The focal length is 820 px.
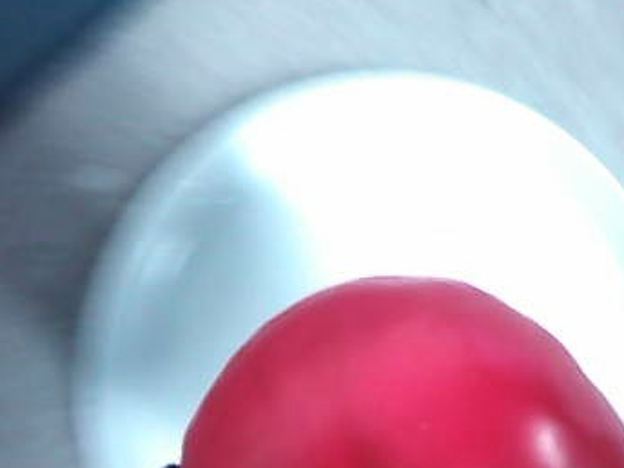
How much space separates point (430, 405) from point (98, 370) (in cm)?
15.9

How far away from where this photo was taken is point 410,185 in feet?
0.917

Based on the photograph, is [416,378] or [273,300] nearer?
[416,378]

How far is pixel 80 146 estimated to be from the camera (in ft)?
0.901

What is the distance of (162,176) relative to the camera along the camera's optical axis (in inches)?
10.61

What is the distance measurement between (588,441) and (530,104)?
206 millimetres

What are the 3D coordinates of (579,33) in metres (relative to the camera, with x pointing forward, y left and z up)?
(0.307, -0.101, 0.076)

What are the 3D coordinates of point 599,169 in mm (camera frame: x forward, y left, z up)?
(274, -98, 22)

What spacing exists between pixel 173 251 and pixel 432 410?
163 mm

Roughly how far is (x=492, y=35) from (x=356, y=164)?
75 millimetres

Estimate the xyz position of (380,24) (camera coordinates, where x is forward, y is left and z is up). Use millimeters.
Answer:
(297, -24, 74)

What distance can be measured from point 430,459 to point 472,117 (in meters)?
0.188

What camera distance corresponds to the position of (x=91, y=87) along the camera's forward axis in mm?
279

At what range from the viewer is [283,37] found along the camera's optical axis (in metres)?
0.292

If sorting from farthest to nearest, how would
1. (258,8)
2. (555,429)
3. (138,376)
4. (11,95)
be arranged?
(258,8)
(11,95)
(138,376)
(555,429)

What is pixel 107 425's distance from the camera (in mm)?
244

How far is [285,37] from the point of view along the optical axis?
11.49 inches

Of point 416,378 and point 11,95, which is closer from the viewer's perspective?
point 416,378

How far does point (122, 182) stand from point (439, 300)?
0.552 ft

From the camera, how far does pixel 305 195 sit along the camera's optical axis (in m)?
0.275

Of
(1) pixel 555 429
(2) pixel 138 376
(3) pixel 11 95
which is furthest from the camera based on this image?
(3) pixel 11 95

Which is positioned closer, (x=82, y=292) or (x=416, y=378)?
(x=416, y=378)

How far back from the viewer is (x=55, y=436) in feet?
0.829
